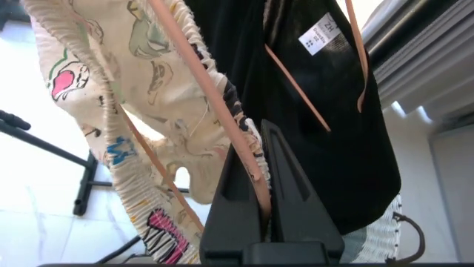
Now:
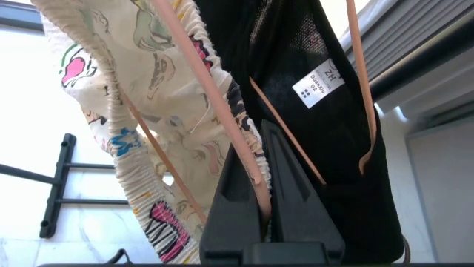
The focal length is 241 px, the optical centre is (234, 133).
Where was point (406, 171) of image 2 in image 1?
[429, 172]
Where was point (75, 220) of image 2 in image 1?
[103, 201]
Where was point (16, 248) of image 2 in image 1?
[53, 222]
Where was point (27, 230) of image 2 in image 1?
[62, 207]
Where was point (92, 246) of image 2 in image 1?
[118, 226]
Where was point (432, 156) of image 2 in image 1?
[458, 157]
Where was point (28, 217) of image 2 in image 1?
[64, 196]
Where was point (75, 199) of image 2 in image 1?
[104, 182]
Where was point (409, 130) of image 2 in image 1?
[433, 130]
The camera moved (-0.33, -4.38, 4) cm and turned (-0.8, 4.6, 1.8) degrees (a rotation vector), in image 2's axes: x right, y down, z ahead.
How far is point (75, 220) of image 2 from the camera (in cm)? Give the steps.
Match in image 1: (103, 201)
Lens distortion: small
Corrected for the turn = (103, 201) rotated by (0.8, -4.6, -1.8) degrees = (80, 205)
Parallax in y = 205 − 220 = -15 px
Pixels from centre = 205 − 133 = 72 px
Depth = (focal length × move down − pixels from centre × move ahead) / parallax = (241 × (-4.38) − 72 × 4) / (-15) = (-1055.58 − 288) / (-15) = -1343.58 / (-15) = 89.6 cm
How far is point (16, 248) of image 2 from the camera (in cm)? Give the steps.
Match in image 1: (53, 222)
Lens distortion: small
Corrected for the turn = (53, 222) rotated by (0.8, -4.6, -1.8) degrees = (25, 230)
Parallax in y = 230 − 248 = -18 px
Pixels from centre = 230 − 133 = 97 px
Depth = (focal length × move down − pixels from centre × move ahead) / parallax = (241 × (-4.38) − 97 × 4) / (-18) = (-1055.58 − 388) / (-18) = -1443.58 / (-18) = 80.2 cm
